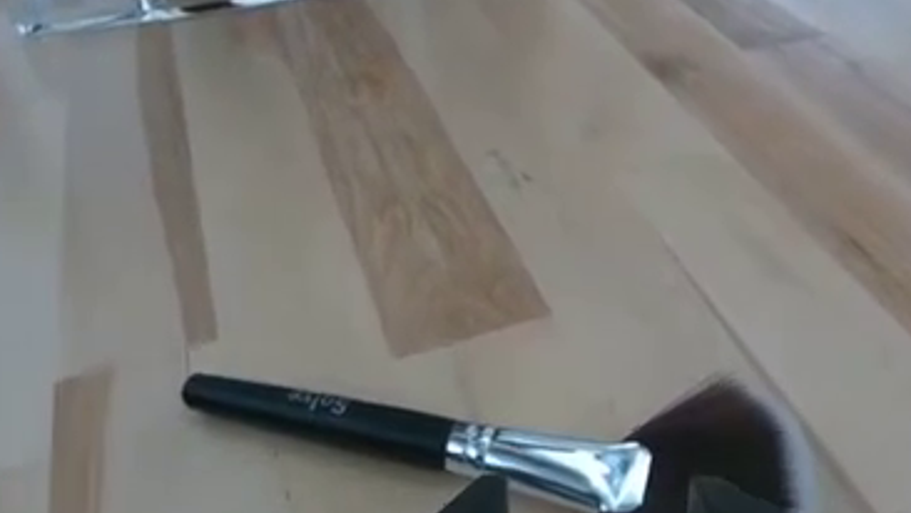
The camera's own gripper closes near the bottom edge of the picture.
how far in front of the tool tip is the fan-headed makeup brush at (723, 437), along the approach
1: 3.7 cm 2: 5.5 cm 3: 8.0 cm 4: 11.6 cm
3
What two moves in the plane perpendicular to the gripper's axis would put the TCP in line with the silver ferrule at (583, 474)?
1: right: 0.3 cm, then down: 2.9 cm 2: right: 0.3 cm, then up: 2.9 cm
1
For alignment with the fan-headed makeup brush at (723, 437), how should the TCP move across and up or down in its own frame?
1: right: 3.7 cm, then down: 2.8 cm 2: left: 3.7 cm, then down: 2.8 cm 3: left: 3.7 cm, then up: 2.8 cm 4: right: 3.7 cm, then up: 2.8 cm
1
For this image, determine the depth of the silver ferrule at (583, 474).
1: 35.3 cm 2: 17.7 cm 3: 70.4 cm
2
